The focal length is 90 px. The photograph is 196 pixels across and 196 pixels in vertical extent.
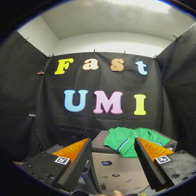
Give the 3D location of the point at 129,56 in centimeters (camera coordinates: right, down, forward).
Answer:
(46.9, -78.7, 122.1)

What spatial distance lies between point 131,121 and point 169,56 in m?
1.124

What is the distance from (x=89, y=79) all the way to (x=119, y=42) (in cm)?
105.1

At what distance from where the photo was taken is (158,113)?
908 mm

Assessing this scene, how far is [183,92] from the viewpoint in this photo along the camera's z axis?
59.6 cm

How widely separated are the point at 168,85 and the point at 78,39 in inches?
77.47

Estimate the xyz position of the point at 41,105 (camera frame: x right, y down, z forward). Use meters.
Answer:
(-0.862, 0.108, 1.137)

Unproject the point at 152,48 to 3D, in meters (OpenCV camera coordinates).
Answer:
(0.957, -1.114, 1.211)

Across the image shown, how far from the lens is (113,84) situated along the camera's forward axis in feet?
3.696

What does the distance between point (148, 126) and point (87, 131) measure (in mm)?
751

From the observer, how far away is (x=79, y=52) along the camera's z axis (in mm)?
1354

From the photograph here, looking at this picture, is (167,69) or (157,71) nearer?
(167,69)

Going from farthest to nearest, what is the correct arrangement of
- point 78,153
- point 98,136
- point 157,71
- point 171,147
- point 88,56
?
point 88,56 > point 157,71 > point 98,136 > point 171,147 > point 78,153

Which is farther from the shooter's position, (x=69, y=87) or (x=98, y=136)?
(x=69, y=87)

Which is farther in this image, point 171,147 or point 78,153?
point 171,147

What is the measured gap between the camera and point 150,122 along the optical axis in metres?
0.917

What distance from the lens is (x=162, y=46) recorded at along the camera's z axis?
1.180 meters

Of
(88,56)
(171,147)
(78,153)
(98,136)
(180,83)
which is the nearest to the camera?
(78,153)

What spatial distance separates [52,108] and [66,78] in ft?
1.695

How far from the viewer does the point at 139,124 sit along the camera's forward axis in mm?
942

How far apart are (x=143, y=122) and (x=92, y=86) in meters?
0.829

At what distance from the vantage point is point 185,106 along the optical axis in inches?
22.51

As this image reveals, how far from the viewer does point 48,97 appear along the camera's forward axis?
1.170 meters
